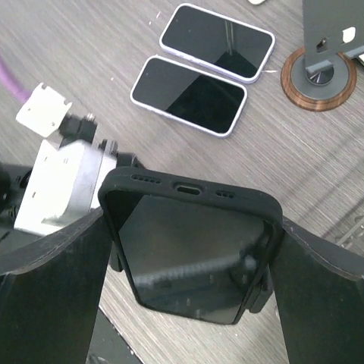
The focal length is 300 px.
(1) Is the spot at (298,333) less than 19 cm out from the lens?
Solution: Yes.
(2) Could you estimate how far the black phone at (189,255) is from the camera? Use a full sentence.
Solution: The estimated depth of the black phone at (189,255) from the camera is 13.7 cm.
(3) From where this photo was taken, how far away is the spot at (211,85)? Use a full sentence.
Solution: Measured from the camera, the spot at (211,85) is 39.1 cm away.
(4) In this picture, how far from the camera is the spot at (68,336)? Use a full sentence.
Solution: The range from the camera to the spot at (68,336) is 9.7 cm.
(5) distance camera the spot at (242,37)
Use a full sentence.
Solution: The camera's distance to the spot at (242,37) comes out to 39.4 cm.
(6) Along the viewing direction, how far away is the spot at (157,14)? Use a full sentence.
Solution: By my estimate, the spot at (157,14) is 43.8 cm from the camera.
